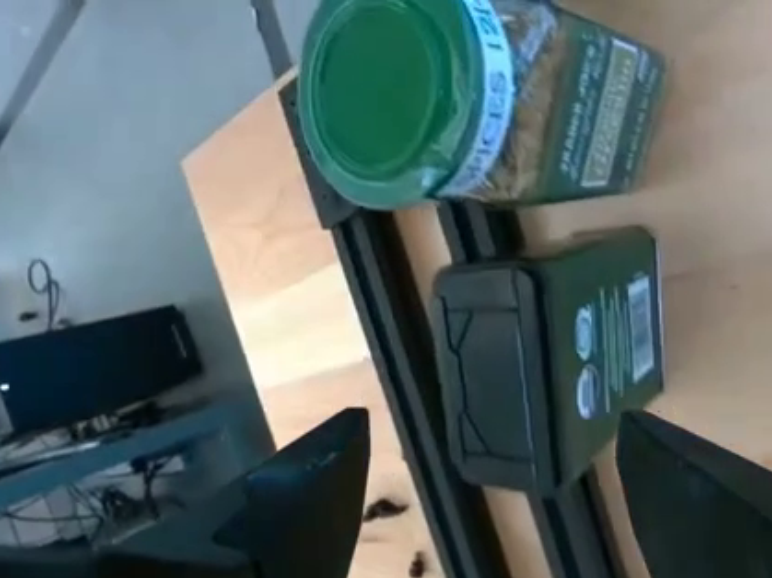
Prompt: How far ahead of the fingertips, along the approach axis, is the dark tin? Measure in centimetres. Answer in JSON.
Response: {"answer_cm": 3.4}

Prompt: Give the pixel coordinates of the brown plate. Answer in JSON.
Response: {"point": null}

